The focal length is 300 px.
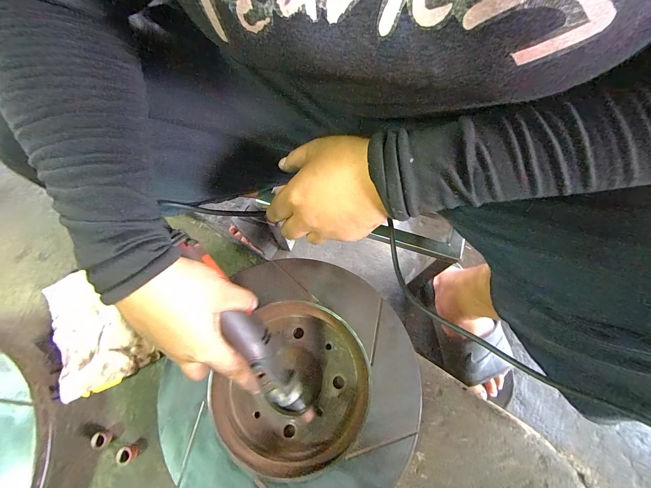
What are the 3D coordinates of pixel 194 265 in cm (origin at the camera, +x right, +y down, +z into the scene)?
(-10.1, 1.6, 22.9)

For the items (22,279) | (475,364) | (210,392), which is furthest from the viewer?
(475,364)

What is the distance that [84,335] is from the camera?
34.4 centimetres

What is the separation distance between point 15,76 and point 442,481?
482 mm

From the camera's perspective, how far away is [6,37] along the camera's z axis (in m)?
0.180

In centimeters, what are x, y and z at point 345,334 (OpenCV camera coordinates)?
(2.3, 10.3, 33.9)

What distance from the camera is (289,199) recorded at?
0.796ft

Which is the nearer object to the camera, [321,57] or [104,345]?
[321,57]

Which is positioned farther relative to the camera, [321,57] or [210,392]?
[210,392]

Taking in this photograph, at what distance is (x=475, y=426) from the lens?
12.46 inches

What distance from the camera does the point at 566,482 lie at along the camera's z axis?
0.300 m

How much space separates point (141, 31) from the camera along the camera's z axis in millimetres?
210

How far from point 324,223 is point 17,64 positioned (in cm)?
22.3

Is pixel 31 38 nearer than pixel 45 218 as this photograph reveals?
Yes

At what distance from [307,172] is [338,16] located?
0.356 ft

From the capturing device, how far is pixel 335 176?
0.225 m

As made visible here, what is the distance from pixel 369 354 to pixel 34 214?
1.592ft

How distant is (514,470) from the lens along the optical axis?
30.3 cm

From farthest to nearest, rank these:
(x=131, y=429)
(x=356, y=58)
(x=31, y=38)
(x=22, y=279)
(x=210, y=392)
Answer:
(x=22, y=279) > (x=131, y=429) > (x=210, y=392) > (x=31, y=38) > (x=356, y=58)

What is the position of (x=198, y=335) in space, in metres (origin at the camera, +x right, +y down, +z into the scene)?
(-0.094, 0.068, 0.221)

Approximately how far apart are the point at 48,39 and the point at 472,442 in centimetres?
48.8

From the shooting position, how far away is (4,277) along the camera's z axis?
1.244 ft
